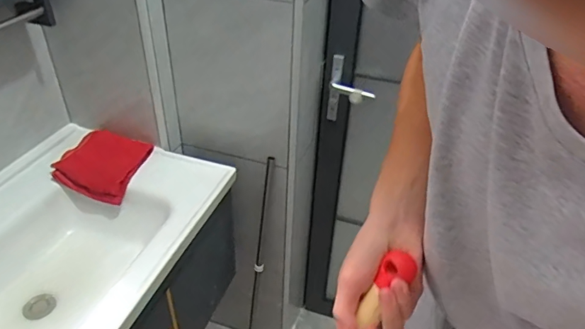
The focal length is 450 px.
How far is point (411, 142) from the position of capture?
1.559 feet

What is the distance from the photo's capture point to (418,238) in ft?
1.391

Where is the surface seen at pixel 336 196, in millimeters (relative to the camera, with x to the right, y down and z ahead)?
(127, 94, 1302)

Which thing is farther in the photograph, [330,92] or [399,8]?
[330,92]

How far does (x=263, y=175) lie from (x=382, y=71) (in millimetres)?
384

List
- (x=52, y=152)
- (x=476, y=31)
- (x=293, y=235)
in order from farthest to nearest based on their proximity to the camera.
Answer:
(x=293, y=235) > (x=52, y=152) > (x=476, y=31)

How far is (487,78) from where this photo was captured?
0.268 m

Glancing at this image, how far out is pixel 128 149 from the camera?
3.410 feet

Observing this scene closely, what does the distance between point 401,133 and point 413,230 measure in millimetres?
115

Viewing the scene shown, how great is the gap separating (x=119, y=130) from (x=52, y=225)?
10.06 inches

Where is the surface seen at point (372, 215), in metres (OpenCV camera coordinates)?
(0.079, 0.050, 0.442)

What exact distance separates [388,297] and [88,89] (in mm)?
900

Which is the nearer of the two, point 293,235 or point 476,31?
point 476,31

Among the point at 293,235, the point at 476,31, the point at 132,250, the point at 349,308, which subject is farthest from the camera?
the point at 293,235

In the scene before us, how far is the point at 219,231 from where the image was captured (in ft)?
3.546

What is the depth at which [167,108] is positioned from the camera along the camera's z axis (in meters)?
1.055

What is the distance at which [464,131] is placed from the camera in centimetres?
30.5

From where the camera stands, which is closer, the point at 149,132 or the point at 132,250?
the point at 132,250

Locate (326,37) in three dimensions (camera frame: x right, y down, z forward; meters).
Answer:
(0.078, -0.294, 1.034)

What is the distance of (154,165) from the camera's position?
3.471 ft

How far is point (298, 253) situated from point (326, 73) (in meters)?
0.570

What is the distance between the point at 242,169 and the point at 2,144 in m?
0.538

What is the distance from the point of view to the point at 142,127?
3.455ft
